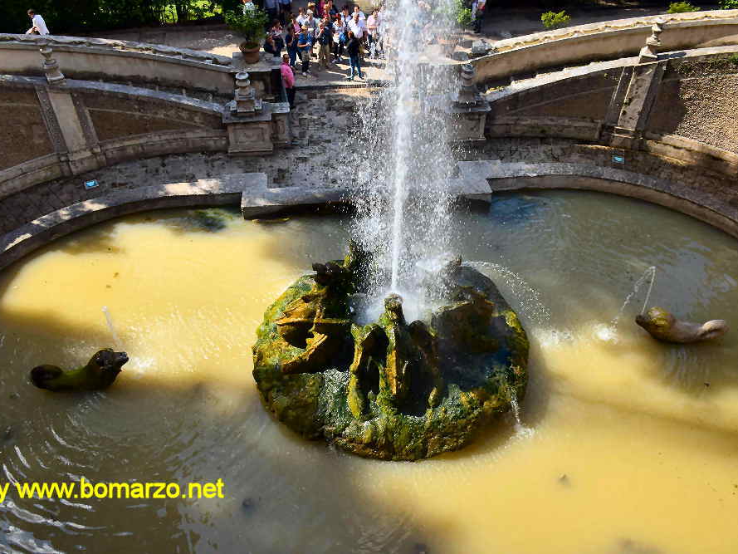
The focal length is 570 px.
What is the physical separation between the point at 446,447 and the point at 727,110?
30.6ft

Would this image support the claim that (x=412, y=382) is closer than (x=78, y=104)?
Yes

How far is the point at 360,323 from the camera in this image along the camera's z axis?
8578 millimetres

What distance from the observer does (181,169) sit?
39.9 ft

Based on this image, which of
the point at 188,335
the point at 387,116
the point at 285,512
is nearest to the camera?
the point at 285,512

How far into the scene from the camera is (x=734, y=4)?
1450 centimetres

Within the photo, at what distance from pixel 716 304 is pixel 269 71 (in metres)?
9.94

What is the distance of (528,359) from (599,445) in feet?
4.97

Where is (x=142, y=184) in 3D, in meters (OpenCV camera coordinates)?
(-4.74, -1.92, 11.84)

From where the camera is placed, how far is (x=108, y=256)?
10225 mm

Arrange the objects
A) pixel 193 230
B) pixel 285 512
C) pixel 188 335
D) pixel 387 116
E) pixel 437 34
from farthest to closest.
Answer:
pixel 437 34
pixel 387 116
pixel 193 230
pixel 188 335
pixel 285 512

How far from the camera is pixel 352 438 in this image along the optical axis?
7235mm

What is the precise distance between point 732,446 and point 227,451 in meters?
6.56

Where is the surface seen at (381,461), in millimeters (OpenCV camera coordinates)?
(154, 2316, 7197)

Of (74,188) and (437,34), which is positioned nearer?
(74,188)

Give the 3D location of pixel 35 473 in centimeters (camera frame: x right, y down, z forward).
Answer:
(-415, 244, 701)

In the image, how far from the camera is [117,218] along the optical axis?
11.0 m

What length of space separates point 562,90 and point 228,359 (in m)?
9.15

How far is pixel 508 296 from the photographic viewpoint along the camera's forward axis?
31.4 ft

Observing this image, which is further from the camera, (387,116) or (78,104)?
(387,116)

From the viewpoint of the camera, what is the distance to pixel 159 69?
12.8 metres

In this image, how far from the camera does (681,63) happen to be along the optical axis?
11.7m

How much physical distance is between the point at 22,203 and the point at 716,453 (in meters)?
12.5
